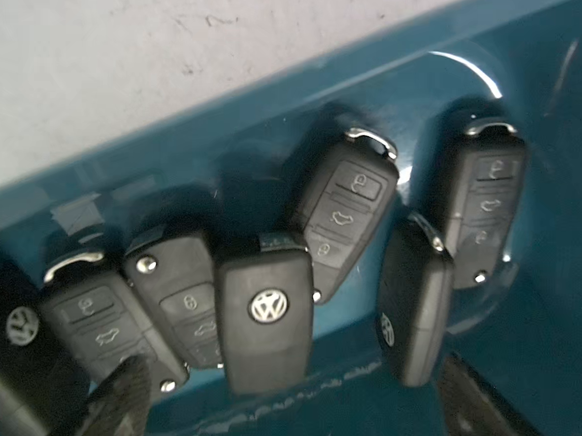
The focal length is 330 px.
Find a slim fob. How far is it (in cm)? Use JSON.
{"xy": [91, 309], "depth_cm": 11.1}
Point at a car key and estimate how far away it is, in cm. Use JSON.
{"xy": [342, 209], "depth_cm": 11.5}
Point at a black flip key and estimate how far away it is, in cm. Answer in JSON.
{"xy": [167, 266], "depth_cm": 11.0}
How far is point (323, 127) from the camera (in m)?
0.12
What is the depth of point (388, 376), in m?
0.15
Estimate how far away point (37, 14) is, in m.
0.10
